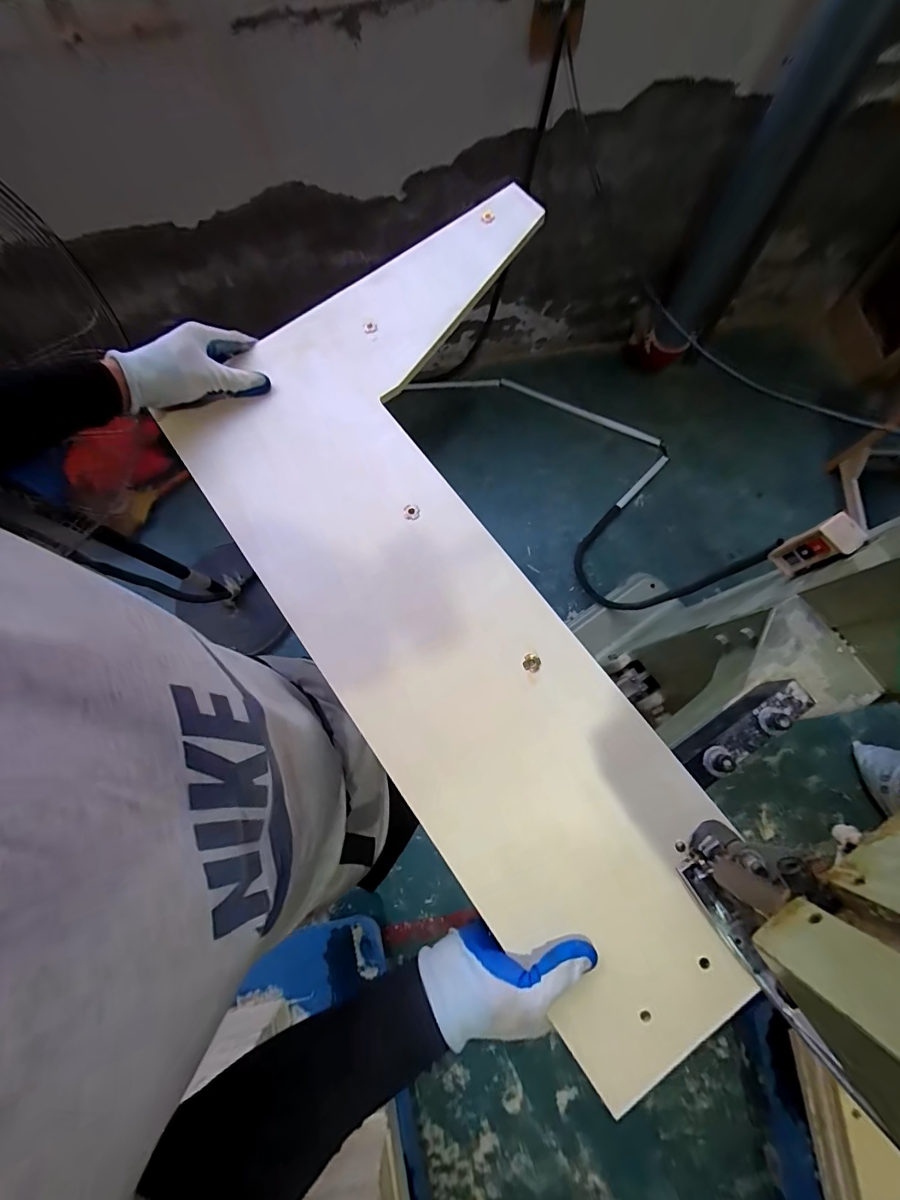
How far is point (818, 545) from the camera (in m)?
0.605
